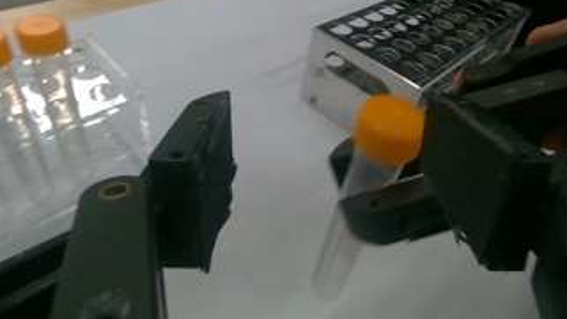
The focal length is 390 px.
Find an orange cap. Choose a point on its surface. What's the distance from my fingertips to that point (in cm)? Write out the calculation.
Where the fingertips would meet: at (322, 122), depth ~ 11.2 cm
Orange cap: at (388, 128), depth ~ 11.4 cm
Forward = object depth - fingertip depth = 11.4 - 11.2 = 0.2 cm
Right of the fingertips ~ 2.0 cm
Down from the fingertips ~ 0.2 cm
Total distance = sqrt(forward**2 + right**2 + down**2) = sqrt(0.2**2 + 2.0**2 + 0.2**2) = 2.0 cm
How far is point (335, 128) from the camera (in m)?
0.337
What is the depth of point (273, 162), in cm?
29.7
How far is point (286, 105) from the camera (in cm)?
35.2
